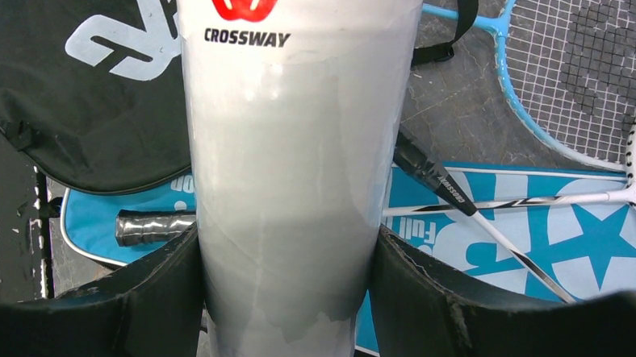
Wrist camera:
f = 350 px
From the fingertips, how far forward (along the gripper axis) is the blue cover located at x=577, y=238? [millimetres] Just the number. 65
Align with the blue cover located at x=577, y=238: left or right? right
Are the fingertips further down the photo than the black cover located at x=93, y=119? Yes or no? Yes.
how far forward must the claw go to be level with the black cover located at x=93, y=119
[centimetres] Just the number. 13.5
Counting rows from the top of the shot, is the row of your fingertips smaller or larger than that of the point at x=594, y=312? Smaller.
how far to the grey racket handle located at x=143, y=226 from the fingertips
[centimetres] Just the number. 16.8
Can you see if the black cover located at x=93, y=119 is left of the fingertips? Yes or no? Yes.
